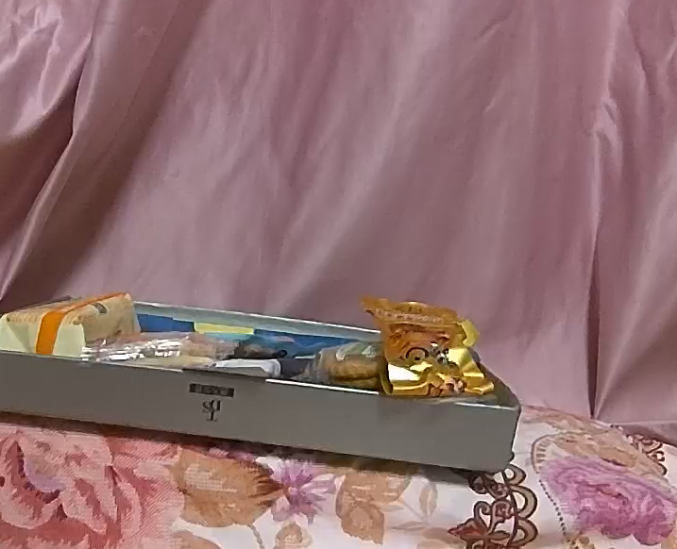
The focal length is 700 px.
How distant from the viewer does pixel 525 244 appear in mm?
721

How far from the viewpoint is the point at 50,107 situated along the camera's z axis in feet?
1.789

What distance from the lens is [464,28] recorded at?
2.086 ft

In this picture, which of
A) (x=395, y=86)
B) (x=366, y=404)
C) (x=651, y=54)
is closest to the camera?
(x=366, y=404)

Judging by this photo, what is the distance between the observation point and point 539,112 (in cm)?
69.5

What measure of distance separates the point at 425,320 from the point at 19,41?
438 millimetres

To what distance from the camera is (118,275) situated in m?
0.657

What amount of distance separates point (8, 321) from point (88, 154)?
23.7cm

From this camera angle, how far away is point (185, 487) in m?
0.363

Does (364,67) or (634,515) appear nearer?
(634,515)

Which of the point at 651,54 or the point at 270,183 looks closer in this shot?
the point at 270,183

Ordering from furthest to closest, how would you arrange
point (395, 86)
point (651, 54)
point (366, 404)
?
point (651, 54), point (395, 86), point (366, 404)

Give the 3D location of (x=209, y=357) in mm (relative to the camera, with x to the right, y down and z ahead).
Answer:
(-72, 46, 381)

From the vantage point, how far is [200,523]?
1.177 ft

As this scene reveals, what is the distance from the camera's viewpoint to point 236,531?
358mm

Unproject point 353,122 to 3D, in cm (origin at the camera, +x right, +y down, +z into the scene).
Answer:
(1.6, -14.3, 64.4)

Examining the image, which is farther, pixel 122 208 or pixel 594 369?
pixel 594 369

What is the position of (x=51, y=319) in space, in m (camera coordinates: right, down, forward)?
(-0.167, 0.022, 0.387)

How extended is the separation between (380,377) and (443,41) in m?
0.396

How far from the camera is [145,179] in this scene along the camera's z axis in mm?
676

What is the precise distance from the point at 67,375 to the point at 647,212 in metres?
0.605

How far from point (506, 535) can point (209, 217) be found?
42.4 cm

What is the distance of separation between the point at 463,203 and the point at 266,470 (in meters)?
0.402
